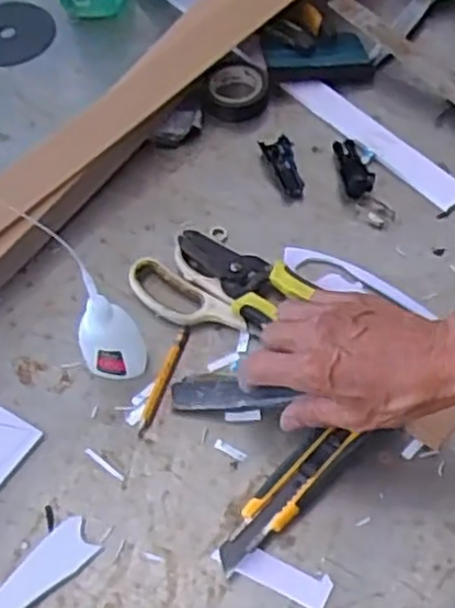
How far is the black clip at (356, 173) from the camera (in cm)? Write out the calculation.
Edge pixels: (345, 139), (363, 198)
Actual span ≈ 5.3 cm
Apparent span = √((363 - 345)² + (198 - 139)²) = 62 px
Focal length ≈ 770 px
Distance from the camera = focal length · actual span / apparent span = 770 · 5.3 / 62 = 65.8 cm
